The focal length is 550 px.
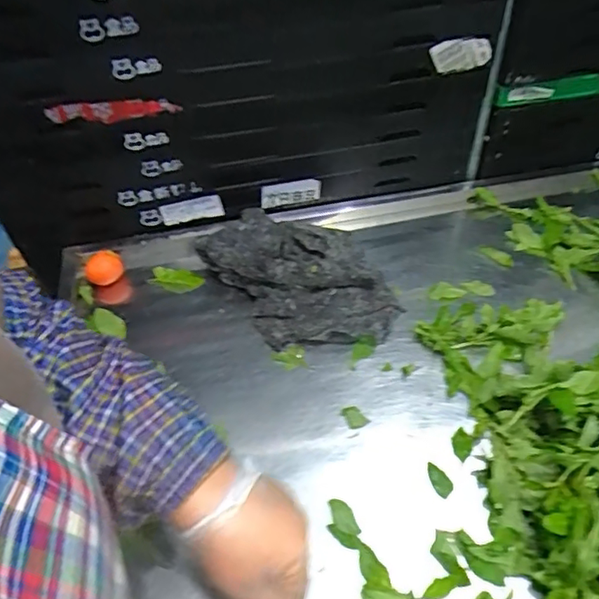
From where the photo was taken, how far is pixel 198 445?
1.218ft

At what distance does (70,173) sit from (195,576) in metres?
0.456

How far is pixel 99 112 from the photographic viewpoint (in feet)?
1.956

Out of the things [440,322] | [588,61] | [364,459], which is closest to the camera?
[364,459]

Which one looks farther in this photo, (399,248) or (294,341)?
(399,248)

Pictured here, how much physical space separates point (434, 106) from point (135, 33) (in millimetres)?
358

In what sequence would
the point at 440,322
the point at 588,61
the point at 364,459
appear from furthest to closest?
1. the point at 588,61
2. the point at 440,322
3. the point at 364,459

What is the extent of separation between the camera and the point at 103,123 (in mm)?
607

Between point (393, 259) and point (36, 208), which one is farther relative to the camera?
point (393, 259)

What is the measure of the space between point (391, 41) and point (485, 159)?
0.227 metres

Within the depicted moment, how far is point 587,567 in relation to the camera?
40.0cm

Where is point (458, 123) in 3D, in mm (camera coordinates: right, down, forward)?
(204, -226, 707)

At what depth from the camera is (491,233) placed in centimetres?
72.6

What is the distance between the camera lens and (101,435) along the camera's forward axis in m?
0.369

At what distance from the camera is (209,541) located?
35.3cm

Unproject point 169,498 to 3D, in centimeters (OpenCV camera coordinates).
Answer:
(-8.3, 12.6, 35.5)

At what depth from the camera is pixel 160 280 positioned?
0.700 metres

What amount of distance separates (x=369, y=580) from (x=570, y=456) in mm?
191

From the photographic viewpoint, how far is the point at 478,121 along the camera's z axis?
0.712m

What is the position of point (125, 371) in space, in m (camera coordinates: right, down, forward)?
(-0.122, 0.051, 0.391)

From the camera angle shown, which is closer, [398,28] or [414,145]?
[398,28]

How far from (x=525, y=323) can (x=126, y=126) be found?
49.2 cm

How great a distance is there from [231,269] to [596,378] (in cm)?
39.7
